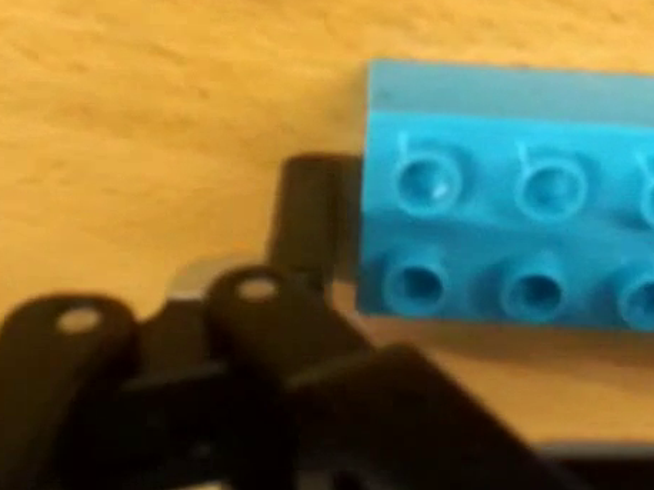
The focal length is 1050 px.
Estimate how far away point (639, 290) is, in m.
0.149
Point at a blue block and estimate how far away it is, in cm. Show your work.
Location: (604, 219)
Opposite edges: (599, 328), (614, 74)
Size in the image = sqrt((614 - 599)**2 + (328 - 74)**2) = 254 px
Physical size ~ 3.7 cm
Distance = focal length * physical size / size in the image = 1050 * 3.7 / 254 = 15.3 cm
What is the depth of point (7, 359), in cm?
10.4
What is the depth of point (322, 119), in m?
0.165
